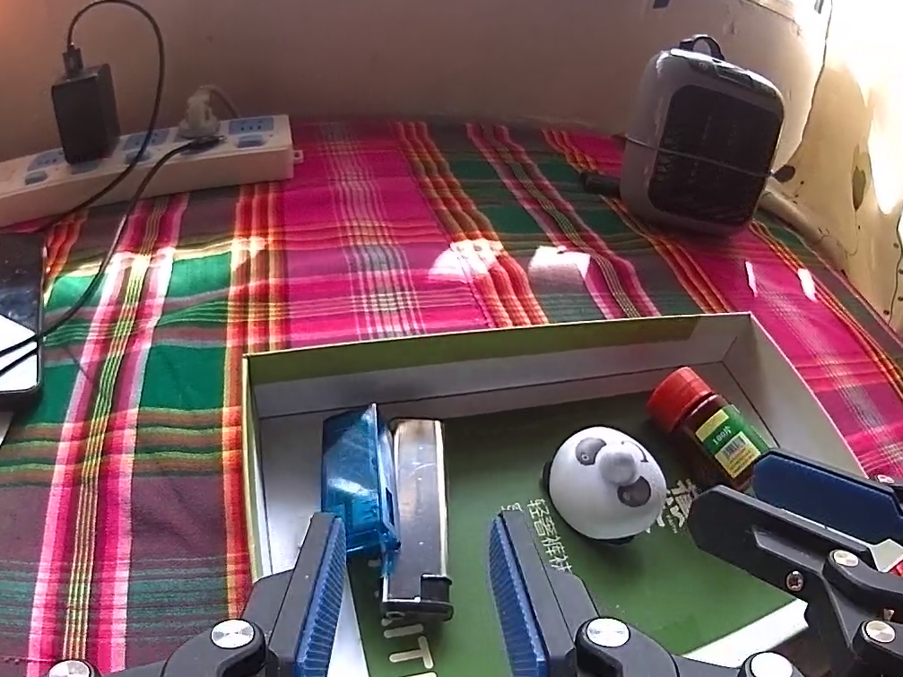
If you edit the photo so the white panda-faced knob and the silver lighter trade places, would the white panda-faced knob then be on the left or right of the silver lighter?
(a) right (b) left
b

When shrinking the frame from the left edge only, which survives the crop longest, the blue USB tester or the white panda-faced knob?
(a) the blue USB tester (b) the white panda-faced knob
b

To stack the blue USB tester on top of the red-capped brown bottle at pixel x=707, y=425, which way across the picture must the blue USB tester be moved, right or left?
(a) right (b) left
a

If the red-capped brown bottle at pixel x=707, y=425 were shoved to the right across the picture, would it head toward the edge or the middle?
(a) the edge (b) the middle
a

